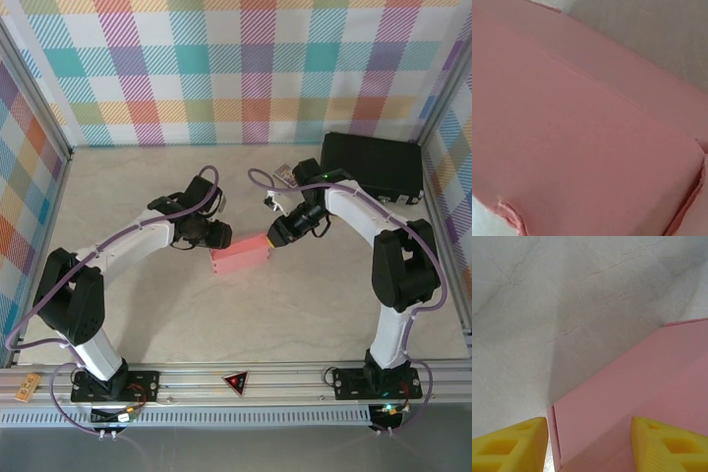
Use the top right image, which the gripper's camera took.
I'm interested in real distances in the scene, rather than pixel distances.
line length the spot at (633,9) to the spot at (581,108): 13 cm.
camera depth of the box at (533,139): 9 cm.
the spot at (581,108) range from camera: 10 cm.
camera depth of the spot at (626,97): 10 cm.
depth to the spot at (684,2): 19 cm.
